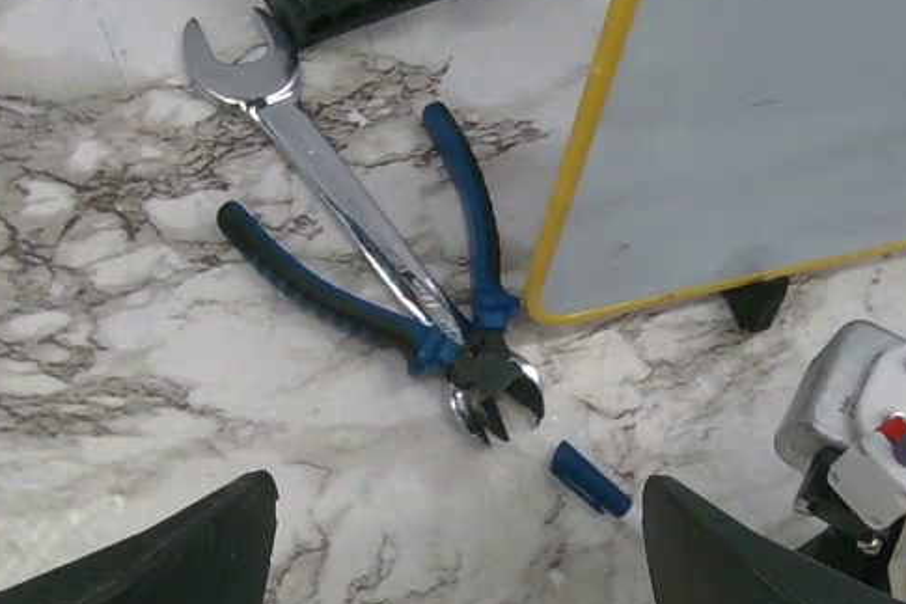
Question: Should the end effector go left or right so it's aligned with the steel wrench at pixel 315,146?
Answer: left

